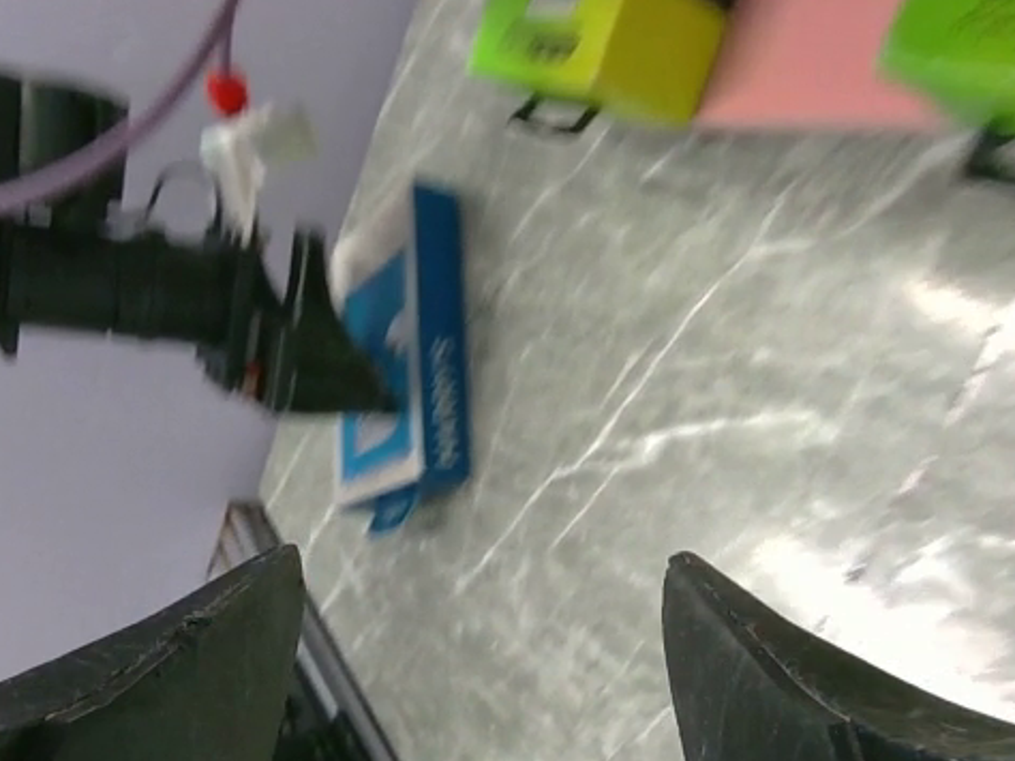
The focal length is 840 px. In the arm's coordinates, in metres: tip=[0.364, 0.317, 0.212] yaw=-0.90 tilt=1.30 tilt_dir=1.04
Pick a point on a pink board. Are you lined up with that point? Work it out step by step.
Pink board: pixel (816, 13)
Where the gripper would land, going straight down: (983, 612)
Gap right in the image ≈ -0.015 m
Gap up in the image ≈ 0.216 m
Image right, in the arm's axes = (cos(yaw), sin(yaw)) = (cos(-0.90), sin(-0.90)) = (0.622, -0.783)
Image up, in the arm's axes = (-sin(yaw), cos(yaw)) = (0.783, 0.622)
Move = gap right · image right + gap up · image up = -0.015 · (0.622, -0.783) + 0.216 · (0.783, 0.622) = (0.160, 0.146) m
Target = tip + move = (0.364, 0.317) + (0.160, 0.146) = (0.524, 0.463) m
Length of the move = √(0.160² + 0.146²) = 0.217 m
Lined up (within 0.02 m)? 0.217 ≥ 0.02, so no
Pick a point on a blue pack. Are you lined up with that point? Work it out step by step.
Blue pack: pixel (397, 266)
Where the gripper would land, going straight down: (983, 612)
Gap right in the image ≈ -0.302 m
Gap up in the image ≈ 0.227 m
Image right, in the arm's axes = (cos(yaw), sin(yaw)) = (cos(-0.90), sin(-0.90)) = (0.622, -0.783)
Image up, in the arm's axes = (-sin(yaw), cos(yaw)) = (0.783, 0.622)
Move = gap right · image right + gap up · image up = -0.302 · (0.622, -0.783) + 0.227 · (0.783, 0.622) = (-0.010, 0.378) m
Target = tip + move = (0.364, 0.317) + (-0.010, 0.378) = (0.354, 0.695) m
Length of the move = √((-0.010)² + 0.378²) = 0.378 m
Lined up (within 0.02 m)? 0.378 ≥ 0.02, so no
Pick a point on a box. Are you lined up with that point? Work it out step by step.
Box: pixel (615, 35)
Where the gripper would land, going straight down: (983, 612)
Gap right in the image ≈ -0.065 m
Gap up in the image ≈ 0.212 m
Image right, in the arm's axes = (cos(yaw), sin(yaw)) = (cos(-0.90), sin(-0.90)) = (0.622, -0.783)
Image up, in the arm's axes = (-sin(yaw), cos(yaw)) = (0.783, 0.622)
Move = gap right · image right + gap up · image up = -0.065 · (0.622, -0.783) + 0.212 · (0.783, 0.622) = (0.126, 0.183) m
Target = tip + move = (0.364, 0.317) + (0.126, 0.183) = (0.490, 0.500) m
Length of the move = √(0.126² + 0.183²) = 0.222 m
Lined up (within 0.02 m)? 0.222 ≥ 0.02, so no
